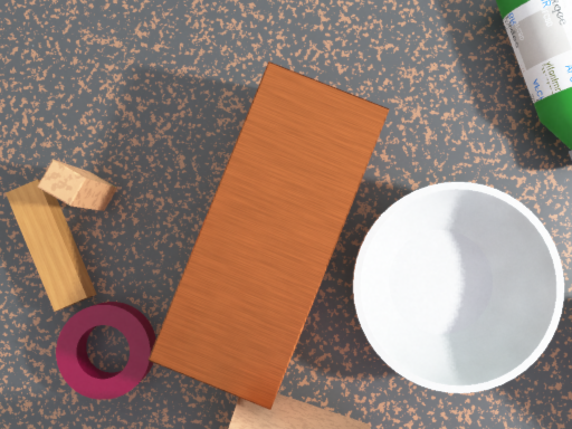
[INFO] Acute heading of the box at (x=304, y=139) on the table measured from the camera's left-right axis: 68 deg
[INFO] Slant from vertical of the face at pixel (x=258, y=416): 0 deg
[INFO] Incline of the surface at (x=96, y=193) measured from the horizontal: 90 deg
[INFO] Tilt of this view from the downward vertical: 2 deg
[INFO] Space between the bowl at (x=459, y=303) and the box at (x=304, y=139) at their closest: 15 millimeters
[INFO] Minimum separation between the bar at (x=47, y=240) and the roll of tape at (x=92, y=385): 6 millimeters
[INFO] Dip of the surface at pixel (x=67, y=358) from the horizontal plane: 0 deg
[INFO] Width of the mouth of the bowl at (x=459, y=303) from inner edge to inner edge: 108 millimeters
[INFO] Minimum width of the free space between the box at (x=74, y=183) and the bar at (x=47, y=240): 12 millimeters
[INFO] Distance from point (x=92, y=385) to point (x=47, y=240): 91 millimeters
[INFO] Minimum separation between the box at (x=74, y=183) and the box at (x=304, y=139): 67 millimeters
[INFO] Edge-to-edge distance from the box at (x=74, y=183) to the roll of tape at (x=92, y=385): 57 millimeters
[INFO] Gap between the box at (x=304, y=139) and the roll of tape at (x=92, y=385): 9 millimeters
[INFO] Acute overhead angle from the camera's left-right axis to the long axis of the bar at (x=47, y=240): 67 deg
